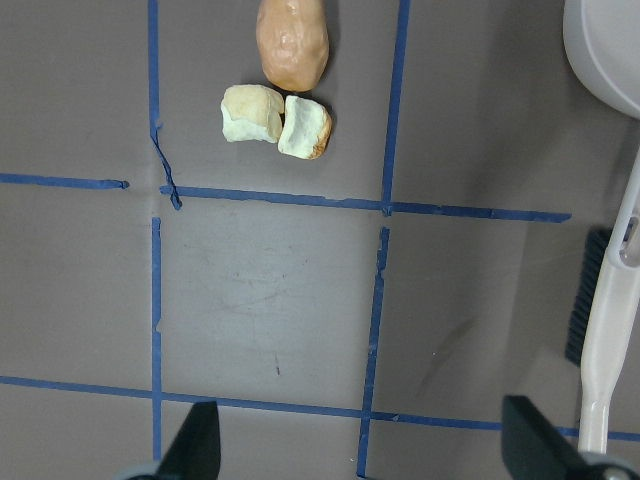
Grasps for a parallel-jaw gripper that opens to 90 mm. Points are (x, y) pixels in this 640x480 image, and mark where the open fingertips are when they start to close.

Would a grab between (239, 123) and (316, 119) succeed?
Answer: No

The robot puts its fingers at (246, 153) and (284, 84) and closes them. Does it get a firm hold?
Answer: Yes

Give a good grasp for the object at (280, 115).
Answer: [[269, 159], [286, 82]]

